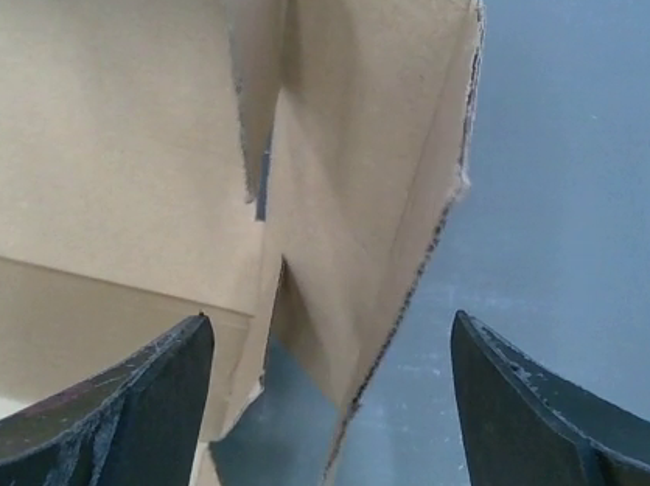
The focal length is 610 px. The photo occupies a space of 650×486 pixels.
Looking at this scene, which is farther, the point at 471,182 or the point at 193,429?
the point at 471,182

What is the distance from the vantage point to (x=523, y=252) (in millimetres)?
283

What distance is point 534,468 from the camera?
89mm

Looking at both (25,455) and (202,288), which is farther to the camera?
(202,288)

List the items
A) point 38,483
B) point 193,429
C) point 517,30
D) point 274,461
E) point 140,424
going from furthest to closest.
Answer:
point 517,30
point 274,461
point 193,429
point 140,424
point 38,483

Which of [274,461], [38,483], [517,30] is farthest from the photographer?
[517,30]

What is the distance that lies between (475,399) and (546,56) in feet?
0.739

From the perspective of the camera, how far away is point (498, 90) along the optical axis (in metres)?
0.294

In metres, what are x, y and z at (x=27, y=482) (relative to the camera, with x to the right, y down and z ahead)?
(-0.031, 0.025, 0.063)

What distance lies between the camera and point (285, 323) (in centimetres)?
26.7

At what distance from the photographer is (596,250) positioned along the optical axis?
11.12 inches

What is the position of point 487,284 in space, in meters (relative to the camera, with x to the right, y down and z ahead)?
(0.075, 0.019, 0.280)

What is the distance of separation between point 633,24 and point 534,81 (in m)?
0.061

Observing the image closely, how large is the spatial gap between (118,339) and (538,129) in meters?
0.218

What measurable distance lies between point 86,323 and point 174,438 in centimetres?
17.2

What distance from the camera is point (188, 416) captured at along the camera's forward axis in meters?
0.130

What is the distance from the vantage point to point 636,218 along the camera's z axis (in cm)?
28.5

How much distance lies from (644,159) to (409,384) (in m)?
0.157

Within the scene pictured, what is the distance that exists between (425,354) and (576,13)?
0.186 meters

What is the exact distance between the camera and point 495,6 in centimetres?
29.9

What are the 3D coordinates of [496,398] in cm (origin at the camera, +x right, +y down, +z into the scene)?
(3.1, 2.8, 10.9)

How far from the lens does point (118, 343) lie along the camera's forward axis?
27.2 centimetres

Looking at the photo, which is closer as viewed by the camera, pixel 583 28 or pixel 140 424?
pixel 140 424
